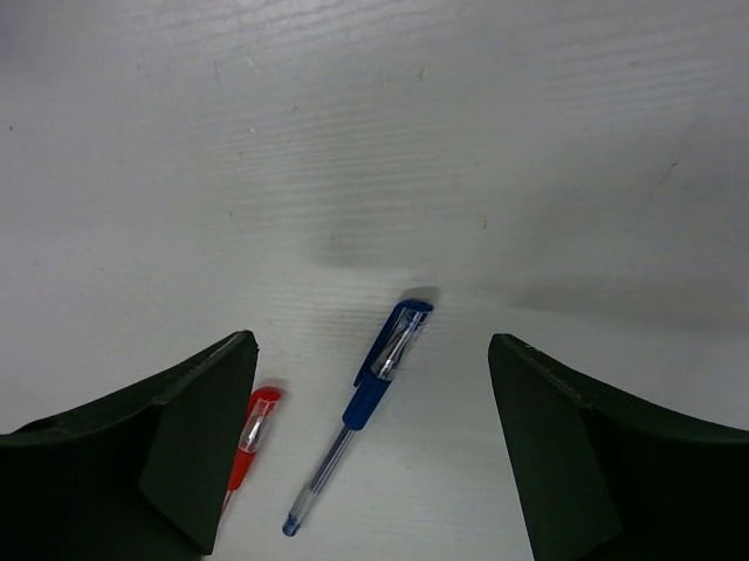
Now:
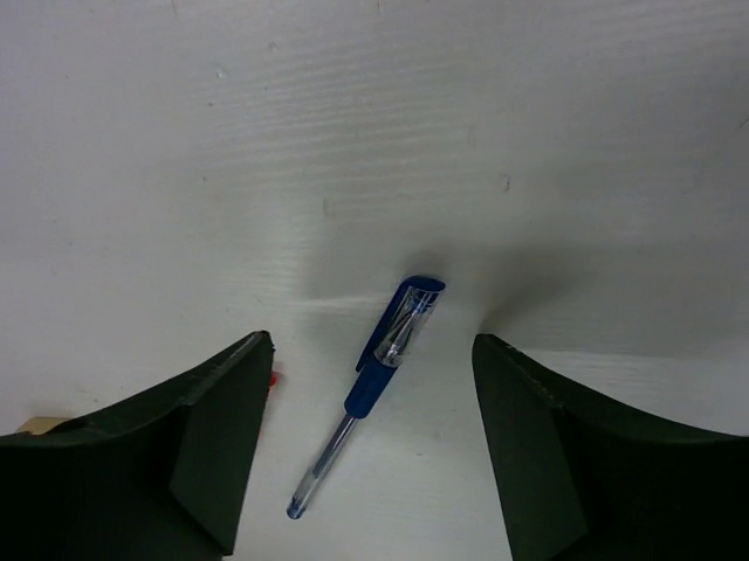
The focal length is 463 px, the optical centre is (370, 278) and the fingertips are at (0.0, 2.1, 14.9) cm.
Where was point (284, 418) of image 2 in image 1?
[285, 435]
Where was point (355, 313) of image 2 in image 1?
[355, 333]
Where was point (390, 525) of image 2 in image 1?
[381, 541]
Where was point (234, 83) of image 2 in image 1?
[262, 137]
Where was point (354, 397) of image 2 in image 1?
[351, 411]
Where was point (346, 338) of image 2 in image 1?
[346, 356]
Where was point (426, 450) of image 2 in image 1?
[417, 463]
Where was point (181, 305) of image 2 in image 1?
[197, 326]
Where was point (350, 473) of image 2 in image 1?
[345, 488]
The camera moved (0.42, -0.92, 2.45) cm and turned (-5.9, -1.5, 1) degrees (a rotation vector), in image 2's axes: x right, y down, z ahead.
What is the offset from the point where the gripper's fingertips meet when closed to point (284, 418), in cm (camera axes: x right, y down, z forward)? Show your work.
Same point in image 1: (285, 435)
Lens distortion: small
Without the rotation = (285, 435) rotated by (5.9, 1.5, -1) degrees = (302, 384)
Disparity in y = 384 − 418 = -34 px
Pixels from centre = 384 − 278 = 106 px
Depth = (focal length × move down − pixels from centre × move ahead) ÷ disparity = (463 × (-0.92) − 106 × 2.45) ÷ (-34) = (-425.96 − 259.7) ÷ (-34) = -685.66 ÷ (-34) = 20.2 cm
Right of the camera = (x − centre x) × depth ÷ focal length = (284 − 370) × 20.2 ÷ 463 = -3.8 cm
Down from the camera = (y − centre y) × depth ÷ focal length = (418 − 278) × 20.2 ÷ 463 = 6.1 cm
Offset = (right, down, depth) − fingertips = (-3.8, 6.1, 20.2) − (0.0, 2.1, 14.9) = (-3.8, 4.0, 5.3) cm
Would the fingertips close on that exact spot? no
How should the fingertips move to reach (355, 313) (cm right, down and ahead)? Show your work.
Same point in image 1: (355, 333)
Lens distortion: small
Without the rotation = (355, 333) rotated by (5.9, 1.5, -1) degrees = (368, 285)
Disparity in y = 285 − 313 = -28 px
Pixels from centre = 285 − 278 = 7 px
Depth = (focal length × move down − pixels from centre × move ahead) ÷ disparity = (463 × (-0.92) − 7 × 2.45) ÷ (-28) = (-425.96 − 17.15) ÷ (-28) = -443.11 ÷ (-28) = 15.8 cm
Right of the camera = (x − centre x) × depth ÷ focal length = (355 − 370) × 15.8 ÷ 463 = -0.5 cm
Down from the camera = (y − centre y) × depth ÷ focal length = (313 − 278) × 15.8 ÷ 463 = 1.2 cm
Offset = (right, down, depth) − fingertips = (-0.5, 1.2, 15.8) − (0.0, 2.1, 14.9) = (-0.5, -0.9, 0.9) cm
Would the fingertips close on that exact spot? maybe
